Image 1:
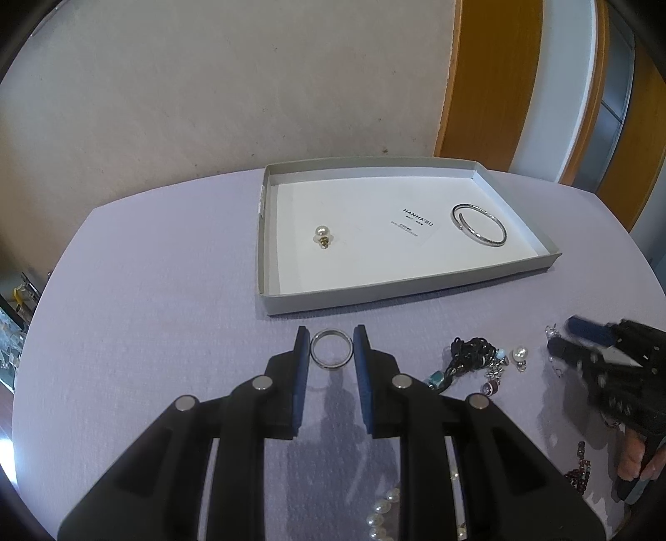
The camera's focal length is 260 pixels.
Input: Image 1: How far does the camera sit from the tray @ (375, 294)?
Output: approximately 176 mm
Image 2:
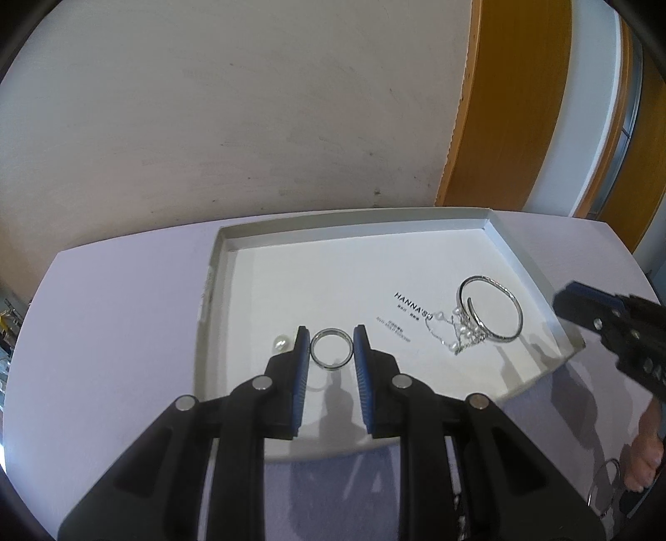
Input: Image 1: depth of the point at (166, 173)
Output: approximately 319 mm
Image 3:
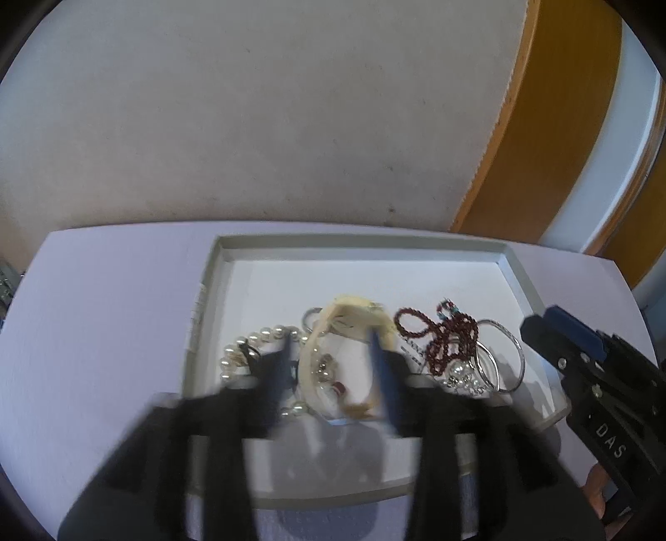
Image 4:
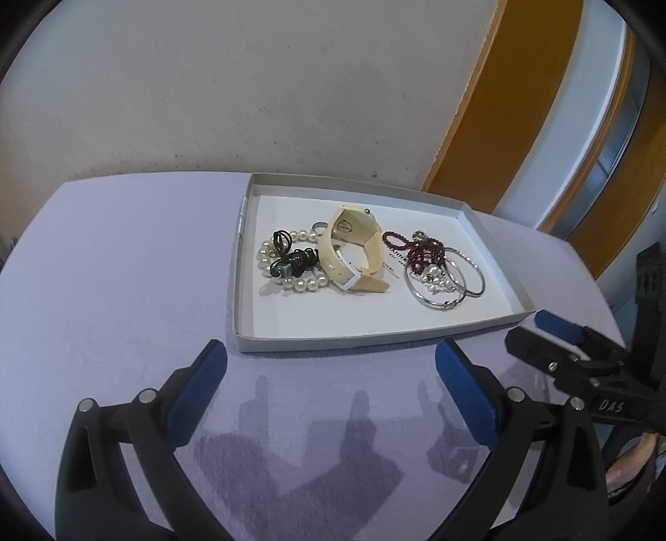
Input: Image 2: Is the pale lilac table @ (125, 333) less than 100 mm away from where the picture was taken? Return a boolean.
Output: false
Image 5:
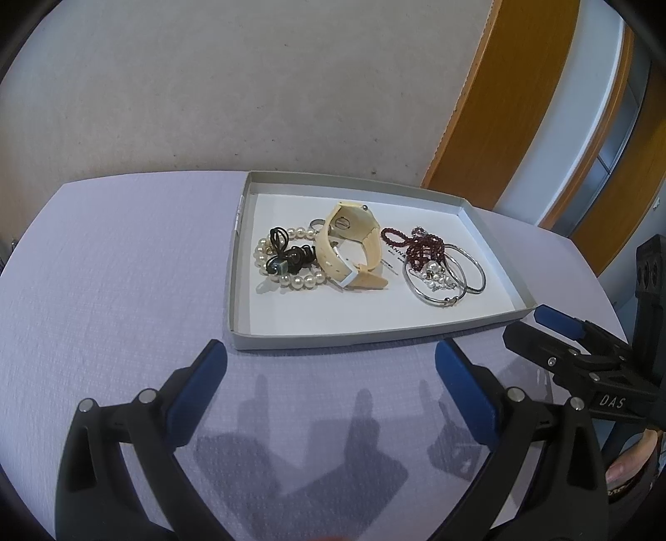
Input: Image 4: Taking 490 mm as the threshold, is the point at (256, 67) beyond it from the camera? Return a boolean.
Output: false
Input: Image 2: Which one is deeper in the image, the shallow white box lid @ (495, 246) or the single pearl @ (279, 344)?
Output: the shallow white box lid
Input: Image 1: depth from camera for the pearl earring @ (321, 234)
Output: approximately 224 mm
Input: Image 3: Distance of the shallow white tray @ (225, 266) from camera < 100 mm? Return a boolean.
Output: false
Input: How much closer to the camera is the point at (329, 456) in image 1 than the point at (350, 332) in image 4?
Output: 70 mm
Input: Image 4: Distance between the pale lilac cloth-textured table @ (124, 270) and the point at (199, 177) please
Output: approximately 162 mm
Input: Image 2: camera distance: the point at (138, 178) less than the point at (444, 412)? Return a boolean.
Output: false
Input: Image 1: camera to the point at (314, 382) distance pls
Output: approximately 152 mm
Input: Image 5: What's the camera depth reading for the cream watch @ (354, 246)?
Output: approximately 247 mm
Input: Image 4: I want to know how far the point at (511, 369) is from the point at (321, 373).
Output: approximately 192 mm
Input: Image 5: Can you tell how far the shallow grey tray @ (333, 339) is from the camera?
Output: approximately 162 mm
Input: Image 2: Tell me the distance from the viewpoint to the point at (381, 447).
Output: approximately 128 mm
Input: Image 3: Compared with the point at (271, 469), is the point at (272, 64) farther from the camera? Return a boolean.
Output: true
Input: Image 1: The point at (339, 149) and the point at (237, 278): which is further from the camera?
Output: the point at (339, 149)
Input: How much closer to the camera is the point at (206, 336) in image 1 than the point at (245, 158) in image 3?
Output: 48 mm
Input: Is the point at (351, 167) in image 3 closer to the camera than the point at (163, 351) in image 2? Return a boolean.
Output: false
